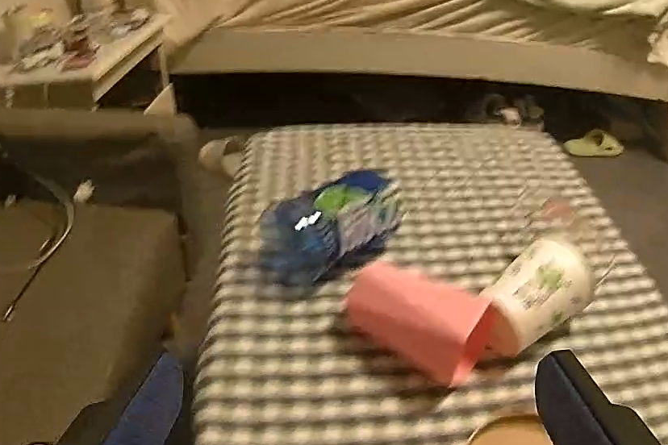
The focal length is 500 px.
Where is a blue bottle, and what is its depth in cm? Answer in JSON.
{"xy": [328, 225], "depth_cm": 38.1}
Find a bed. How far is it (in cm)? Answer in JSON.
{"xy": [417, 7], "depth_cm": 135.4}
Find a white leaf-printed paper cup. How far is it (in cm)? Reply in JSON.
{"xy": [538, 293], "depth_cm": 33.3}
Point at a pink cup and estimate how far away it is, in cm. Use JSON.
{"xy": [417, 318], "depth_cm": 31.7}
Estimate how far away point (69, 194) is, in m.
0.83
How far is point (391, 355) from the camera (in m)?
0.35
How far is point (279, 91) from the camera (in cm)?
178.7
